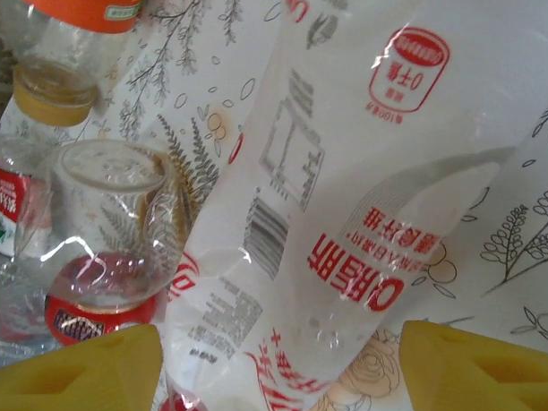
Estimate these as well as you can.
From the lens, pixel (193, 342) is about 15.5 centimetres away.
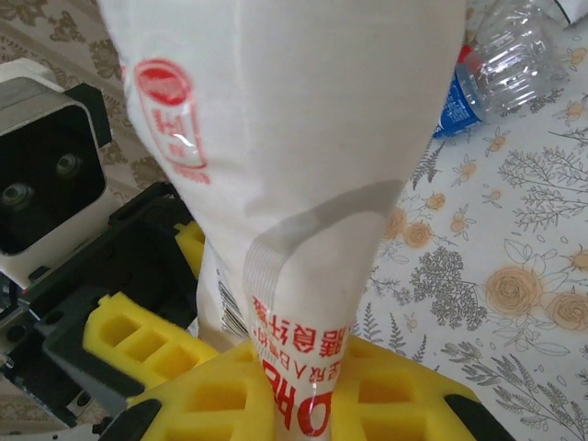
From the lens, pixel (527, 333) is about 26.7 centimetres away.
